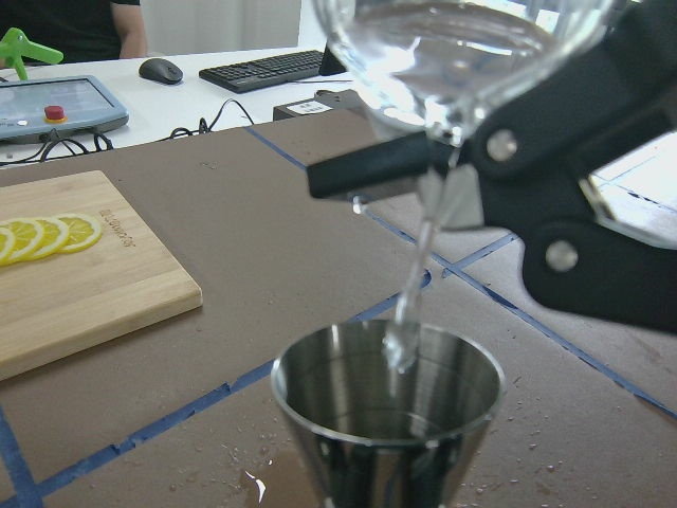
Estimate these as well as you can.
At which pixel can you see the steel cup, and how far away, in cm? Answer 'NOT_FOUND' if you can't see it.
(386, 413), 22 cm
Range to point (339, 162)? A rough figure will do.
12 cm
